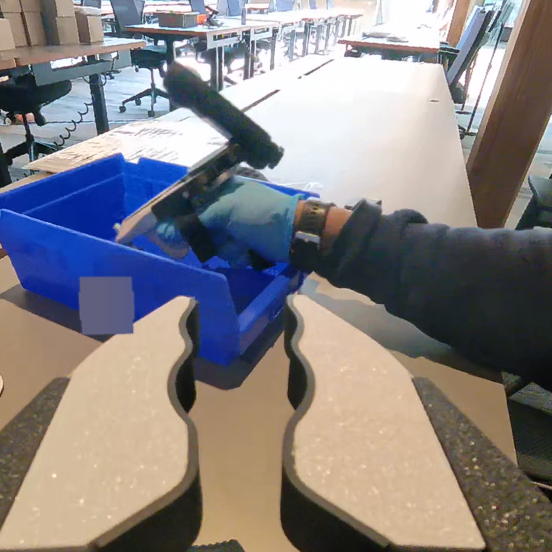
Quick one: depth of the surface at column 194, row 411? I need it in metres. 0.344 metres
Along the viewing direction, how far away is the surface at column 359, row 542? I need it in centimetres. 6.0 centimetres
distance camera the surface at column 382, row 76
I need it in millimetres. 2179 millimetres
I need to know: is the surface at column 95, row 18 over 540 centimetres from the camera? no
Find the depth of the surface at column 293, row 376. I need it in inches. 4.0 inches
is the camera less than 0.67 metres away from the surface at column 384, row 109 no
